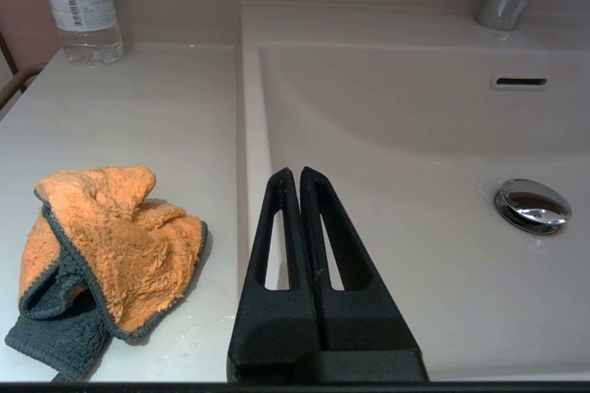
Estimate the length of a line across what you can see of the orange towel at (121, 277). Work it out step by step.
Actual span ~ 8.7 cm
Endpoints: (21, 258), (186, 290)
Span in the image = sqrt((186 - 21)**2 + (290 - 258)**2) = 168 px
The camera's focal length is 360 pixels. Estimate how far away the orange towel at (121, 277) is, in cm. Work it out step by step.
Depth = focal length * actual span / span in the image = 360 * 8.7 / 168 = 18.6 cm
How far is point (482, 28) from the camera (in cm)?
38.4
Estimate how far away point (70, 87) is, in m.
0.396
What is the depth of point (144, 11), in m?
0.466
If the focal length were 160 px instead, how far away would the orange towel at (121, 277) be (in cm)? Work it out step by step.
Depth = focal length * actual span / span in the image = 160 * 8.7 / 168 = 8.3 cm
